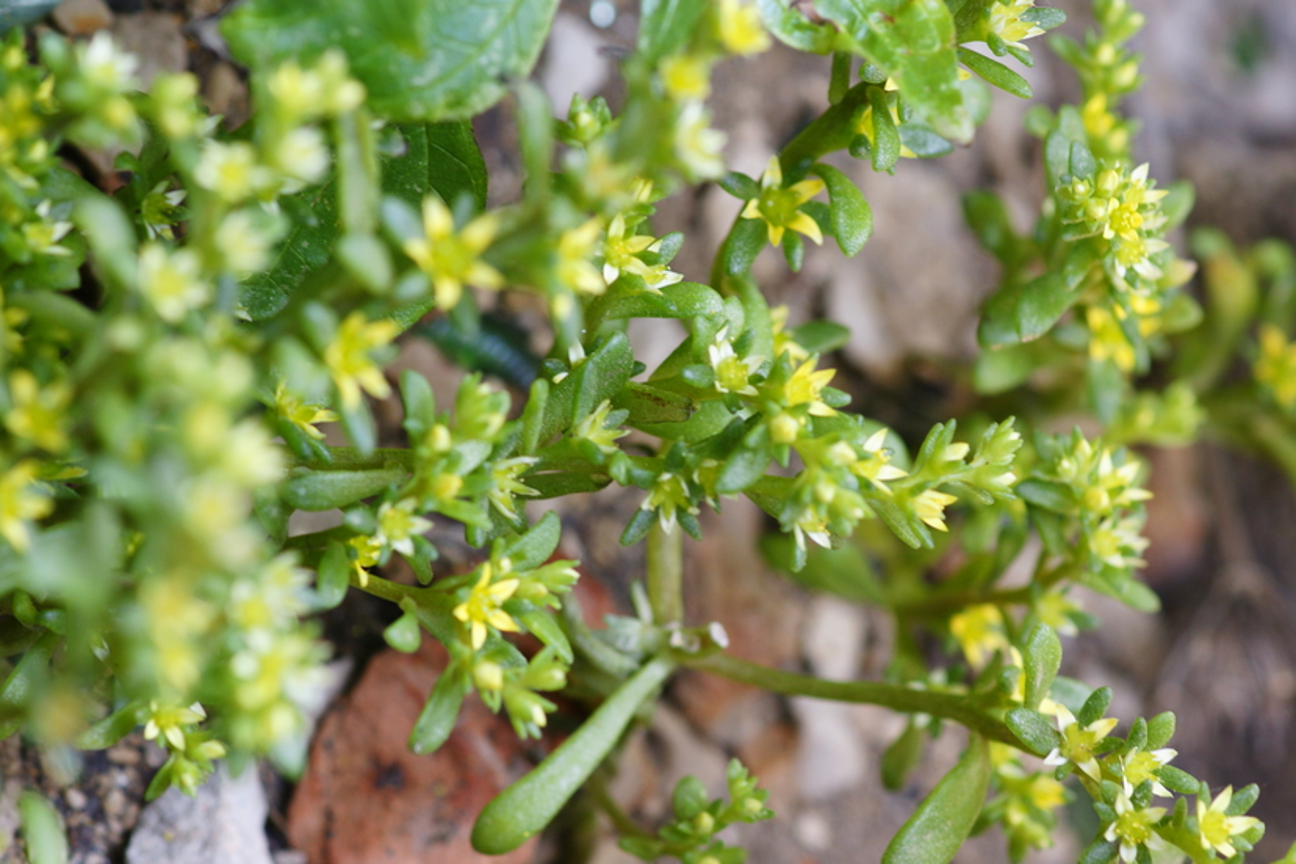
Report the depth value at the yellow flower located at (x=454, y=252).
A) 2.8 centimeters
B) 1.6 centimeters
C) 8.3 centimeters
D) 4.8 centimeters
C)
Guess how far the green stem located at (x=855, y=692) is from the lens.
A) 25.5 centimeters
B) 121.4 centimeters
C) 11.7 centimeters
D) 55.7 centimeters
C)
